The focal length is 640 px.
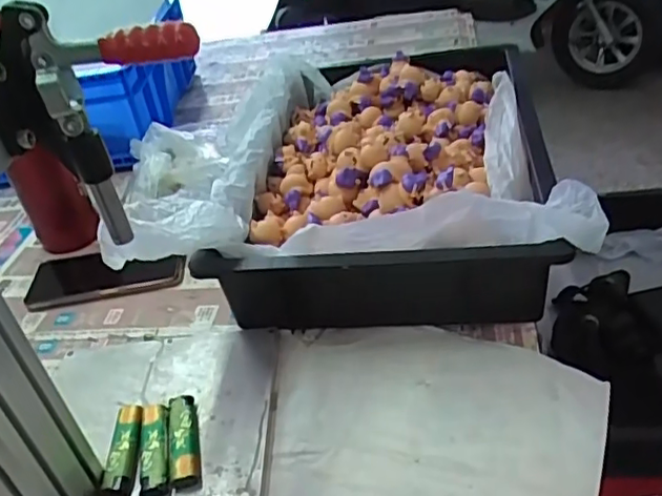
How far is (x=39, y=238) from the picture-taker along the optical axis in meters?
0.762

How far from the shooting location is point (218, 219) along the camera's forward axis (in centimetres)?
53.5

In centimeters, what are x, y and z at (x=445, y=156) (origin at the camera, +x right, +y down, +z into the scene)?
(10.6, -8.6, 59.3)

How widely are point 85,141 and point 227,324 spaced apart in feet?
0.864

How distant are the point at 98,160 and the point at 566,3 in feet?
6.866

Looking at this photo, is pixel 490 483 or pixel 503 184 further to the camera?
pixel 503 184

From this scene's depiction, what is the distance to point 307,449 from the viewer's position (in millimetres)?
477

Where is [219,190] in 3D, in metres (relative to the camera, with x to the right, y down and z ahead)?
(-0.103, -0.053, 0.586)

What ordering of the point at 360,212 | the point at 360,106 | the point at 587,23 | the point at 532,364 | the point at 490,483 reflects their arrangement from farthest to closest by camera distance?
1. the point at 587,23
2. the point at 360,106
3. the point at 360,212
4. the point at 532,364
5. the point at 490,483

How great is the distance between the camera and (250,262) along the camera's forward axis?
53.1 centimetres

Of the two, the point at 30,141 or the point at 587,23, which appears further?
the point at 587,23

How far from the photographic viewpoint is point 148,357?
572mm

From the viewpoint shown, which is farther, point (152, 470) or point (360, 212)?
point (360, 212)

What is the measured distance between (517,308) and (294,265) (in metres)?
0.188

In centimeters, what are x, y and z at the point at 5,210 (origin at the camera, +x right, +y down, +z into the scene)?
(-43.7, -5.0, 85.5)

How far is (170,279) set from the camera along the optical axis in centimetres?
66.6

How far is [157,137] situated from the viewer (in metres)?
0.784

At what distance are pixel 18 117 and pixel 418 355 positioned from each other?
13.69 inches

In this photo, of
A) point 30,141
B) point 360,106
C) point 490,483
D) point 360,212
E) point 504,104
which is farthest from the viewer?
point 360,106

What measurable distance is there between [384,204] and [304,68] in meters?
0.388

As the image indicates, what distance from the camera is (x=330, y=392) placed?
51.5cm

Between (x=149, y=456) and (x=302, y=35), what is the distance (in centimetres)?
96.2

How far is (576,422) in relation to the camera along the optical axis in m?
0.467
